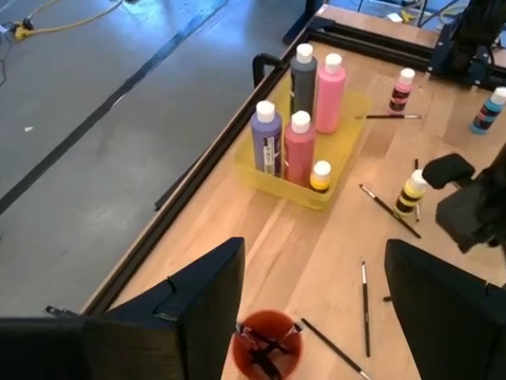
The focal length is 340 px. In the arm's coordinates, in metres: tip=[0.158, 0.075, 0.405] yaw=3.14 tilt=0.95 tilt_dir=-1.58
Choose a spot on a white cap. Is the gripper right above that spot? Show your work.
White cap: at (302, 116)
Going straight down, the gripper lands: below the picture
Offset right in the picture ~ 0.020 m
Offset up in the picture ~ 0.333 m
Picture right, in the arm's axes = (cos(yaw), sin(yaw)) = (cos(3.14), sin(3.14)) = (-1.000, 0.002)
Picture up, in the arm's axes = (-sin(yaw), cos(yaw)) = (-0.002, -1.000)
Move = offset right * picture right + offset up * picture up = 0.020 * (-1.000, 0.002) + 0.333 * (-0.002, -1.000) = (-0.021, -0.333) m
New position = tip + move = (0.158, 0.075) + (-0.021, -0.333) = (0.137, -0.258) m
Distance to move = sqrt((-0.021)**2 + (-0.333)**2) = 0.334 m
Lined up (within 0.02 m)? 0.334 >= 0.02, so no
